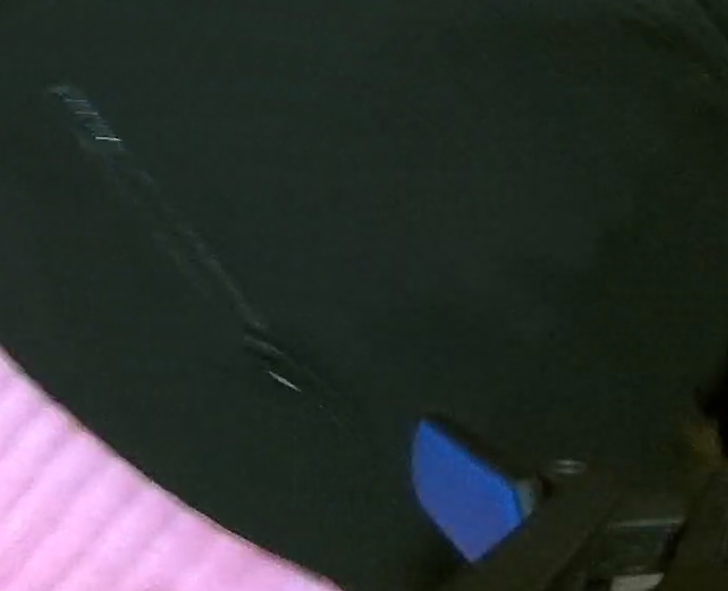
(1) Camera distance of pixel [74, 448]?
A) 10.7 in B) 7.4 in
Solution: A
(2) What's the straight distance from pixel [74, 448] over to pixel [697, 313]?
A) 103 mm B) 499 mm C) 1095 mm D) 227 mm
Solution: D
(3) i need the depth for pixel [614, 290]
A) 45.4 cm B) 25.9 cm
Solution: B
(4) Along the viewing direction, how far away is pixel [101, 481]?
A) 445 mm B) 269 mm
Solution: B
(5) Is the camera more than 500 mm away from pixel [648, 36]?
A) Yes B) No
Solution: B
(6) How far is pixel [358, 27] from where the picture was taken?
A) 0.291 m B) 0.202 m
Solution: A
